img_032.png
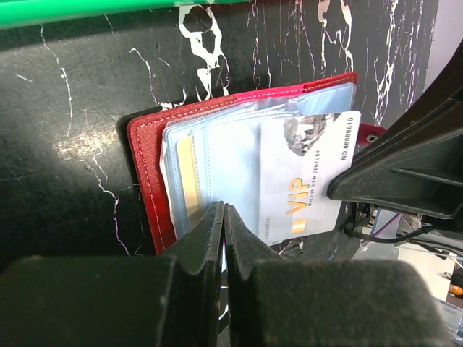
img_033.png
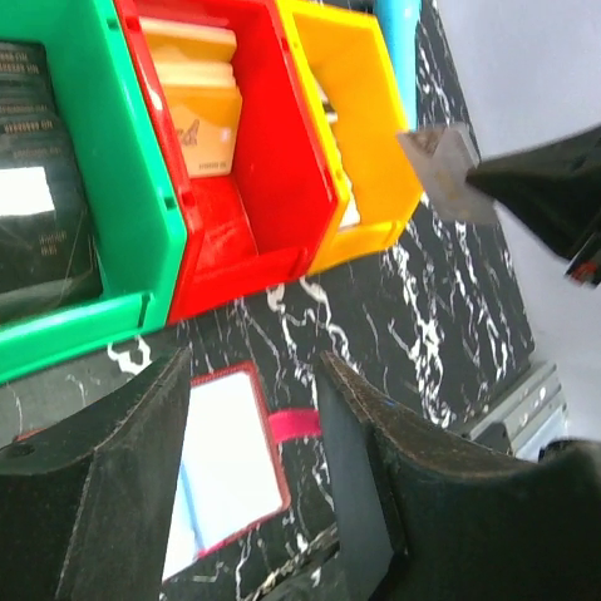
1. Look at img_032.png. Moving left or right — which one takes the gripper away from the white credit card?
Left
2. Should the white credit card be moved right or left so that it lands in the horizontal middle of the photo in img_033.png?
Left
